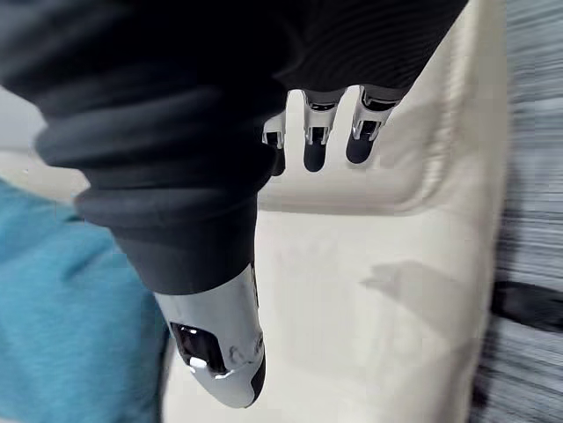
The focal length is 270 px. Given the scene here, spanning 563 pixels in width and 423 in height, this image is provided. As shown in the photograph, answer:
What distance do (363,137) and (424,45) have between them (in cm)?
9.1

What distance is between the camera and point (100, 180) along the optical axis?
0.185 feet

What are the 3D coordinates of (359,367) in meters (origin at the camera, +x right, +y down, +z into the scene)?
(0.070, 0.121, 0.220)

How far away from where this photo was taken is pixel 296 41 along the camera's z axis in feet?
0.184

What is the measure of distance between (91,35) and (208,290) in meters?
0.056

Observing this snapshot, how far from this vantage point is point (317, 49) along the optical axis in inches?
2.56

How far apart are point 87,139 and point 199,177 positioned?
22mm

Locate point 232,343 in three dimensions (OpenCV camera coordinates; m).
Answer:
(-0.012, 0.035, 0.077)

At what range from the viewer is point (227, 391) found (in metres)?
0.084

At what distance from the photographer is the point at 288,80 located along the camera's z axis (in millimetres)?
69

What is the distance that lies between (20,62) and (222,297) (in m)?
0.062

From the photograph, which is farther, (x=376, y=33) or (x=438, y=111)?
(x=438, y=111)

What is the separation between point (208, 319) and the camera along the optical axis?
7.3 cm

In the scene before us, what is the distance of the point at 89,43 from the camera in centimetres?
4.0

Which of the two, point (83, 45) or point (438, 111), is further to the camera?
point (438, 111)

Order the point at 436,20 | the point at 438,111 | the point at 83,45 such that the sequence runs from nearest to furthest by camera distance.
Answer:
1. the point at 83,45
2. the point at 436,20
3. the point at 438,111

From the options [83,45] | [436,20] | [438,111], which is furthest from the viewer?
[438,111]

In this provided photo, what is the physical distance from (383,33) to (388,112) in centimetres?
8.4

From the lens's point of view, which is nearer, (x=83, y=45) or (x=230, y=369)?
(x=83, y=45)

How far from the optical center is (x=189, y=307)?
0.071 meters

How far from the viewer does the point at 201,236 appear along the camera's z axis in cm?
6.2

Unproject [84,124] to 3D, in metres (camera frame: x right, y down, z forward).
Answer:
(-0.035, -0.018, 0.050)

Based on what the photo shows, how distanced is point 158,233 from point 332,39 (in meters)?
0.061
